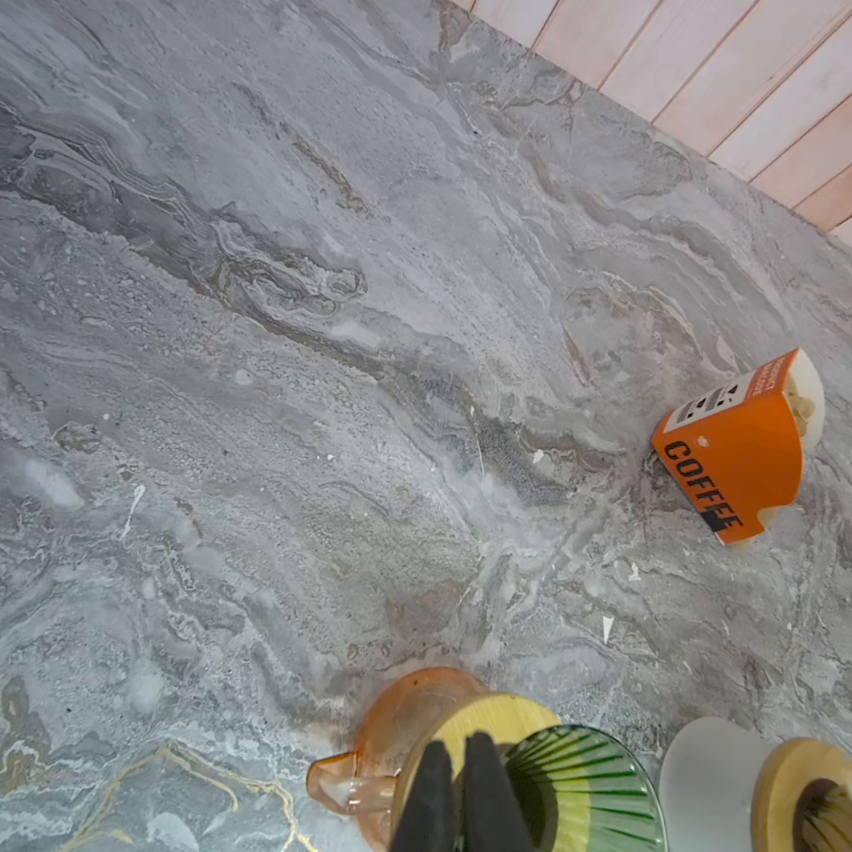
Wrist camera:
### Is the orange filter box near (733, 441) less than 20 centimetres from where the fingers end?
A) Yes
B) No
B)

